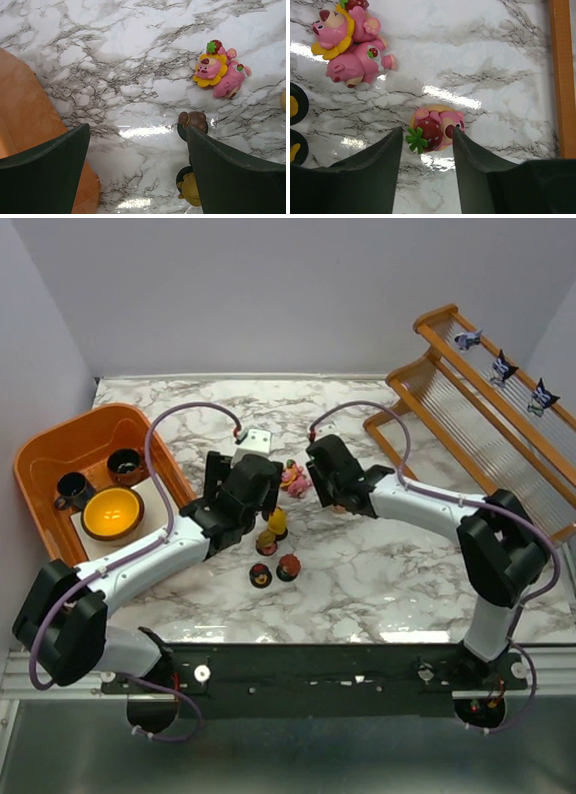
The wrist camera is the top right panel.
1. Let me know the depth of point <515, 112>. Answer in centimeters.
Roughly 23.3cm from the viewpoint.
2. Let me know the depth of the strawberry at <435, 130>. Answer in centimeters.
Roughly 15.1cm from the viewpoint.
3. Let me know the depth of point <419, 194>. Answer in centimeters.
Roughly 21.9cm from the viewpoint.
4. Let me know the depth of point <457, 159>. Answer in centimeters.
Roughly 11.7cm from the viewpoint.
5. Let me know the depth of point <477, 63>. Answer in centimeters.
Roughly 21.6cm from the viewpoint.
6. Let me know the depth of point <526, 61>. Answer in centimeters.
Roughly 22.9cm from the viewpoint.
